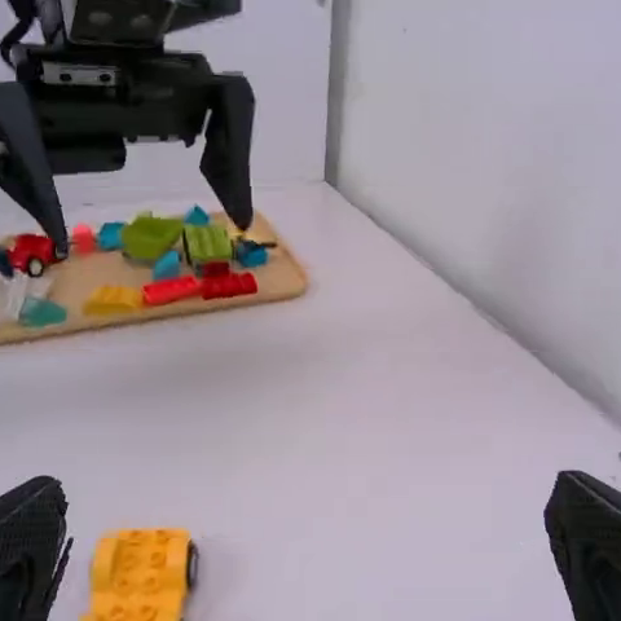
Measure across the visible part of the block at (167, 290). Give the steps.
Physical size ≈ 6.7 cm
Opposite edges: (142, 296), (199, 284)
Apparent size = √((199 - 142)² + (296 - 284)²) = 58 px
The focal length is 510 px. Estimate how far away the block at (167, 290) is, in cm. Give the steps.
Distance = focal length · physical size / apparent size = 510 · 6.7 / 58 = 58.9 cm
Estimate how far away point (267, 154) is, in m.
0.924
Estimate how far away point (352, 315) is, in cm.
59.3
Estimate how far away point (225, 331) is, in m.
0.554
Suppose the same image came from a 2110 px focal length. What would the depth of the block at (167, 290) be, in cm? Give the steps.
Distance = focal length · physical size / apparent size = 2110 · 6.7 / 58 = 243.7 cm
